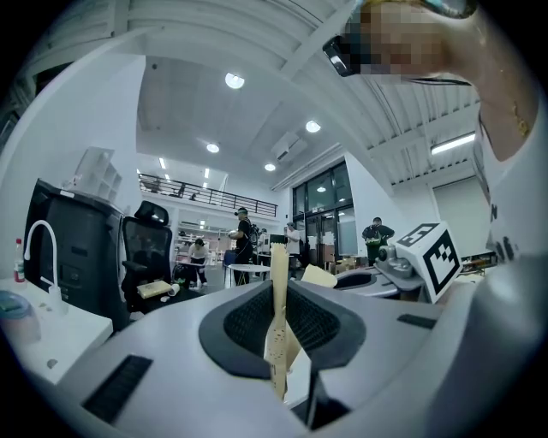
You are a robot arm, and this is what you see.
How far does pixel x=169, y=198 sit from pixel x=203, y=143, in feet? Number only.
=> 9.3
How far does pixel x=325, y=230 sit from pixel x=338, y=205, in feet? Number only.
=> 3.6
How far does pixel x=343, y=168 sit from pixel x=315, y=125, in feet? Number only.
=> 6.6
